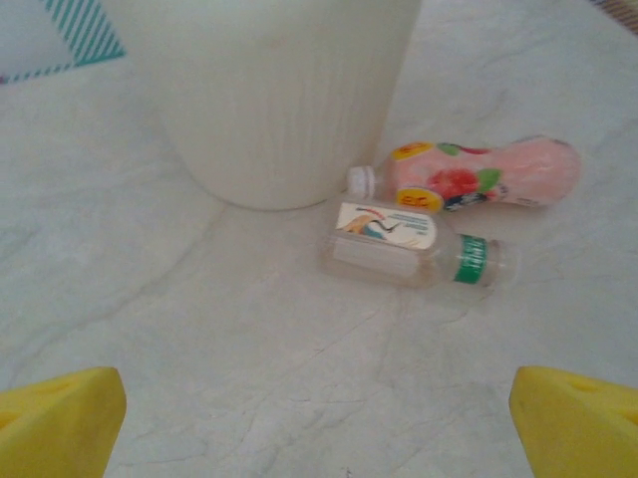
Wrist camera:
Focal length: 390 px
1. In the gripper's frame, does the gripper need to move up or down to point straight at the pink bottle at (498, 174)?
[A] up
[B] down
[B] down
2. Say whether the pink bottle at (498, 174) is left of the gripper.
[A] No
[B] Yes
[A] No
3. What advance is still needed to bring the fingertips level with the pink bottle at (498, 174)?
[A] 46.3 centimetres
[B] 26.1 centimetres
[B] 26.1 centimetres
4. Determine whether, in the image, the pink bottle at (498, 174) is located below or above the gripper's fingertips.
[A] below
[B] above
[B] above
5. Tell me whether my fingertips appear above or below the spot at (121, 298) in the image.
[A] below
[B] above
[A] below
